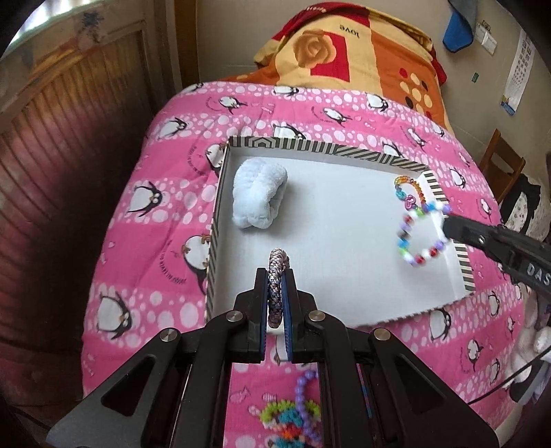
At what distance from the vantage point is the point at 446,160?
1.113ft

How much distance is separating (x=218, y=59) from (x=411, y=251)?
0.728m

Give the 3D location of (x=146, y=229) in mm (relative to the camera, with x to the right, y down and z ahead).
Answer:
(-139, 4, 204)

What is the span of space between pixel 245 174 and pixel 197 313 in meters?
0.143

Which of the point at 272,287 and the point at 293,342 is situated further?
the point at 272,287

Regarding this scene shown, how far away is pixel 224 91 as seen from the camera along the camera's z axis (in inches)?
13.40

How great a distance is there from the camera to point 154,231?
0.205 metres

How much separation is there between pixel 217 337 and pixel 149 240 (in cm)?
17.6

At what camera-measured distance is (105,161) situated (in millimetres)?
312

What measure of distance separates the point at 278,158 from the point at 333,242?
138mm

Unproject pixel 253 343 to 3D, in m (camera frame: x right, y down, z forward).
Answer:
(-0.007, 0.043, 0.068)

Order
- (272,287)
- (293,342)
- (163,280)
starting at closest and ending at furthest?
(293,342)
(272,287)
(163,280)

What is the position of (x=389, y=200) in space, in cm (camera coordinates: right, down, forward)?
(16.9, -3.6, 27.3)

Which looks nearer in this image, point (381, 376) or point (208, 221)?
point (381, 376)

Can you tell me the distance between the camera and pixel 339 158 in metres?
0.284

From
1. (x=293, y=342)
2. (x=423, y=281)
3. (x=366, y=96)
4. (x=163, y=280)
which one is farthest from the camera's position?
(x=366, y=96)

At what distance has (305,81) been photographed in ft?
1.261

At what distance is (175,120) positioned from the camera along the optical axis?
0.953 ft

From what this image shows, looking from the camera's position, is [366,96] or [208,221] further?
[366,96]

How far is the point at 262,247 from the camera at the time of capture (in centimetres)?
21.7

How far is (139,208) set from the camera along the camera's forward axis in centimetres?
21.4

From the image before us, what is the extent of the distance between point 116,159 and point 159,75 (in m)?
0.262

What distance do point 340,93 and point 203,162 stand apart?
1.002 feet
